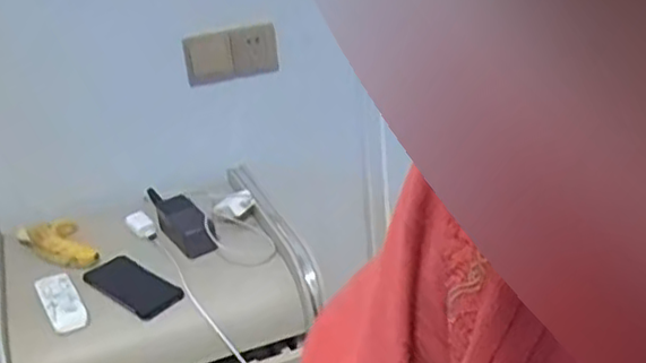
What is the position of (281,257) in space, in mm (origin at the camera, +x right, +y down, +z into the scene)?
(-65, 117, 1162)

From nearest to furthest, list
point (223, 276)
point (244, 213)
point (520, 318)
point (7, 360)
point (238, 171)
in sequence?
1. point (520, 318)
2. point (7, 360)
3. point (223, 276)
4. point (244, 213)
5. point (238, 171)

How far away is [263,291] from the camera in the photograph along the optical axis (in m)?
1.129

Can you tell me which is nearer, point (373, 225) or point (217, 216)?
point (217, 216)

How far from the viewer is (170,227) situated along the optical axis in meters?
1.164

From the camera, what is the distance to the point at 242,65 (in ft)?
4.528

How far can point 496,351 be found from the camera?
0.863 ft

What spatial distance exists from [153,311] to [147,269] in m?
0.124

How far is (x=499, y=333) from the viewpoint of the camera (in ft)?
0.860

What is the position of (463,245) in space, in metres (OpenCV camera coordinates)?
(0.053, 0.025, 0.288)

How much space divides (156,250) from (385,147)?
53.4 centimetres

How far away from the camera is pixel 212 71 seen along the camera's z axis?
52.94 inches

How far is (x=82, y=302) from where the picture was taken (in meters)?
1.055

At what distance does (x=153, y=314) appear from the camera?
1.056m

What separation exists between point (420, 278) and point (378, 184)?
121.1 centimetres

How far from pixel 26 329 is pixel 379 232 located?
71.5 centimetres

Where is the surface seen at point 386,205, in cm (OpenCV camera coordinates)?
(12.6, 4.7, 150.7)

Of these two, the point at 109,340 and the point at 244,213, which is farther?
the point at 244,213

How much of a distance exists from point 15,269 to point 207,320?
12.11 inches

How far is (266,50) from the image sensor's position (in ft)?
4.579

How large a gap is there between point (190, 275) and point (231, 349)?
0.125 m

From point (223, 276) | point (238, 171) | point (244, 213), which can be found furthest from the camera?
point (238, 171)
